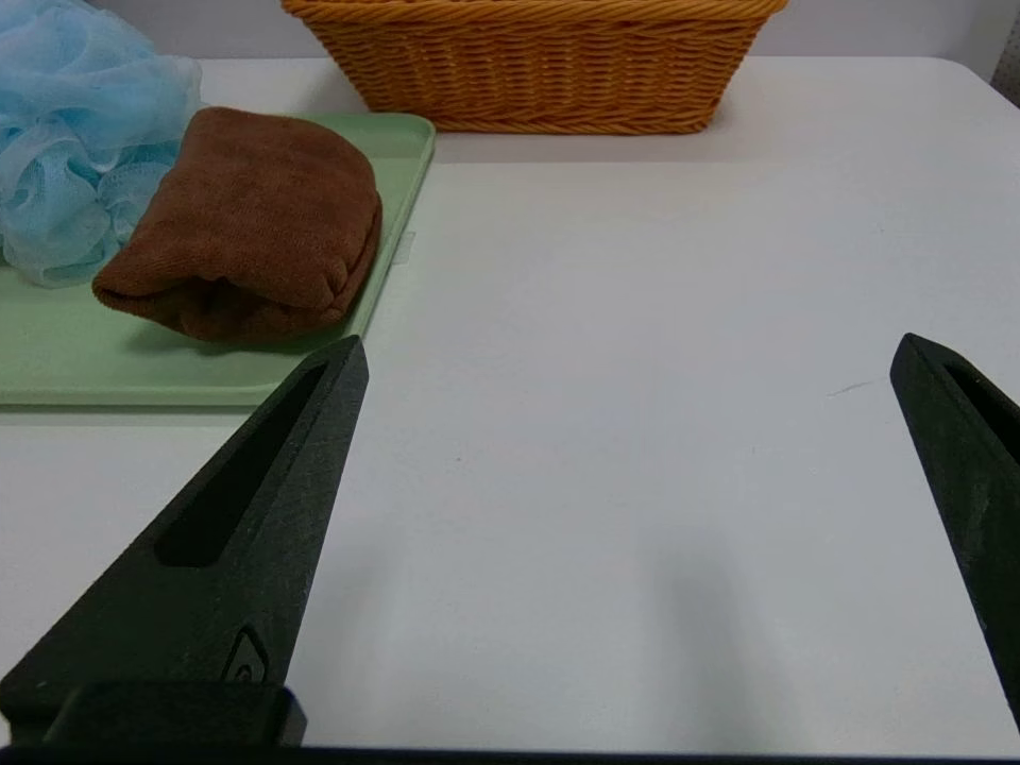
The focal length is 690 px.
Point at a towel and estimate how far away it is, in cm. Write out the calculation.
Position in the image: (238, 267)
Edge pixels: (161, 185), (355, 295)
Size in pixels = √((355 − 161)² + (295 − 185)²) = 223 px
True size ≈ 8.4 cm
Depth = focal length × true size / size in pixels = 690 × 8.4 / 223 = 26.0 cm
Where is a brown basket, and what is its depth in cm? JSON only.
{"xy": [489, 65], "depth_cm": 41.1}
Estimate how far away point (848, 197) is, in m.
0.385
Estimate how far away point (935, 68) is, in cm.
54.5
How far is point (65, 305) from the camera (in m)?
0.310
